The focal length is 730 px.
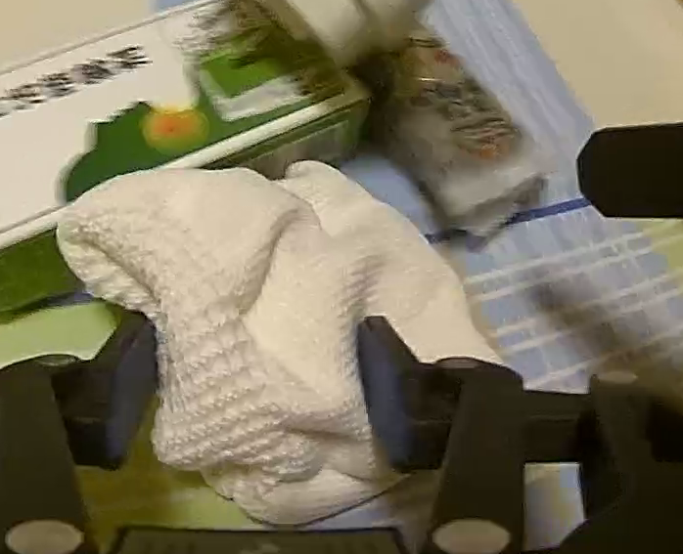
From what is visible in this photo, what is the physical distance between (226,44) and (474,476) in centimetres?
15.0

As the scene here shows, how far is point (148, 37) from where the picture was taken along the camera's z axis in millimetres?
189

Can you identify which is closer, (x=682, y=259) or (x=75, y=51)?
(x=75, y=51)

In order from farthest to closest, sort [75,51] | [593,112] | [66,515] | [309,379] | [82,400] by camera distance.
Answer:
[593,112] → [75,51] → [309,379] → [82,400] → [66,515]

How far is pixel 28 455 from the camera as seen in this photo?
0.077 metres

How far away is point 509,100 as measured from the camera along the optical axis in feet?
0.816

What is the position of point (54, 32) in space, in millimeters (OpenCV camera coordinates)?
(-97, -81, 224)

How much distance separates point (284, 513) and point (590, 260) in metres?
0.125

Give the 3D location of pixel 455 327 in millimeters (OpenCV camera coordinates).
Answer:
(26, 12, 165)

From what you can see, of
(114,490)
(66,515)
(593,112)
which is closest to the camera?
(66,515)

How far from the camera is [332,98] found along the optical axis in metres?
0.189

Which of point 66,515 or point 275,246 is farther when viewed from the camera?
point 275,246

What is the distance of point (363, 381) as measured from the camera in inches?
5.34

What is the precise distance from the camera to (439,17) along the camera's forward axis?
0.867ft

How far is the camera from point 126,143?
17.0cm

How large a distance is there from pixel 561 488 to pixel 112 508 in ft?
0.357

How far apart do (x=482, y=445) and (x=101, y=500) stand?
0.348 feet

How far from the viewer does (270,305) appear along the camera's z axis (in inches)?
5.61

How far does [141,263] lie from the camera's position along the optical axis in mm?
141

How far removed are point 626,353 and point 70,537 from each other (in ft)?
0.585

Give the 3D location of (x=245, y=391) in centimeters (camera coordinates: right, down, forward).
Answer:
(-1.7, 2.1, 13.4)

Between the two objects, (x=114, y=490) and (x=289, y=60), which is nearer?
(x=114, y=490)

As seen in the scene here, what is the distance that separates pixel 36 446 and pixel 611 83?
251 millimetres
